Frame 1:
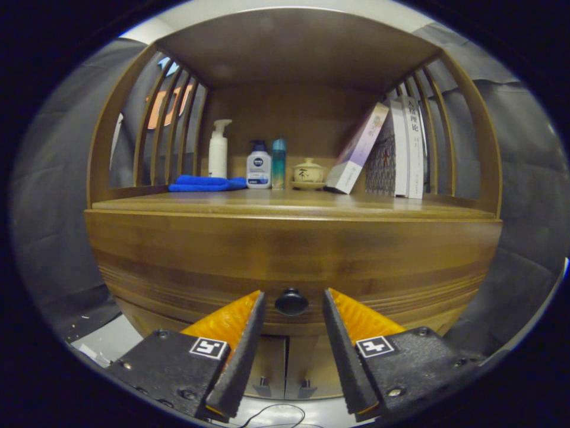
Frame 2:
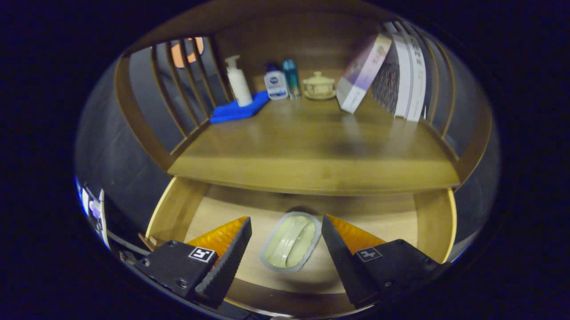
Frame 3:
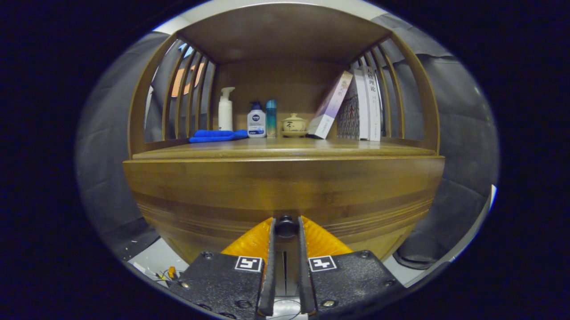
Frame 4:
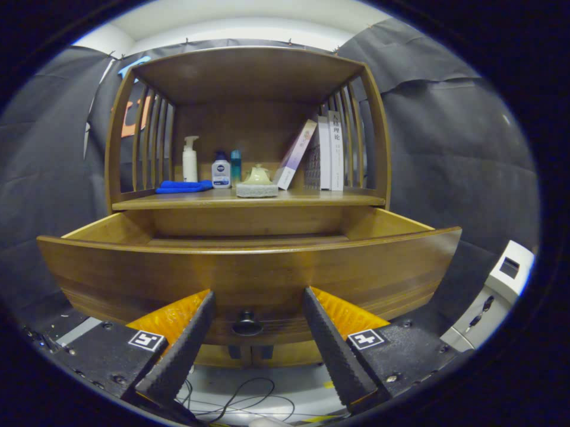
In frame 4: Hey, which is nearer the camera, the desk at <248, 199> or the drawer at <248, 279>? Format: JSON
{"answer": "drawer"}

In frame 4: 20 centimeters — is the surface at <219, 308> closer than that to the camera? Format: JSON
{"answer": true}

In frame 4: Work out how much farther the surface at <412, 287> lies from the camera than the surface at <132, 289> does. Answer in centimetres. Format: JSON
{"answer_cm": 6.0}

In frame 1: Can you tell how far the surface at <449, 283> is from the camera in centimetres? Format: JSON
{"answer_cm": 14.3}

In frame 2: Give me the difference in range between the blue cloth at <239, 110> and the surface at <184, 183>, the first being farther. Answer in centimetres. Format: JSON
{"answer_cm": 7.8}

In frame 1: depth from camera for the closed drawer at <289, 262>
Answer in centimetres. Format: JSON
{"answer_cm": 14.5}

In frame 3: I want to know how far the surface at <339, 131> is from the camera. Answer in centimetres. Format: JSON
{"answer_cm": 46.1}

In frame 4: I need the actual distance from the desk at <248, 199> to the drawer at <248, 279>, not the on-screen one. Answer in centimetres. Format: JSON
{"answer_cm": 19.0}

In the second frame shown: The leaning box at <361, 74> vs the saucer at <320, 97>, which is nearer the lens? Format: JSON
{"answer": "leaning box"}

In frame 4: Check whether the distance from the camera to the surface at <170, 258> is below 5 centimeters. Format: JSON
{"answer": false}

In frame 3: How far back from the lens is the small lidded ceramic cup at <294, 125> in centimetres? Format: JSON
{"answer_cm": 39.9}

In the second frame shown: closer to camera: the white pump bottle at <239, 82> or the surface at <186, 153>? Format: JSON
{"answer": "surface at <186, 153>"}

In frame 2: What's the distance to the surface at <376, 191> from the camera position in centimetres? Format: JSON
{"answer_cm": 12.8}

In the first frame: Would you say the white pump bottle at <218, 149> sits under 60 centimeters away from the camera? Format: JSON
{"answer": true}

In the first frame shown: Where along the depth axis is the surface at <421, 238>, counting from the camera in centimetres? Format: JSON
{"answer_cm": 13.6}

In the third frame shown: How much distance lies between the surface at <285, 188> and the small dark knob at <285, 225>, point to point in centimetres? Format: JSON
{"answer_cm": 4.6}

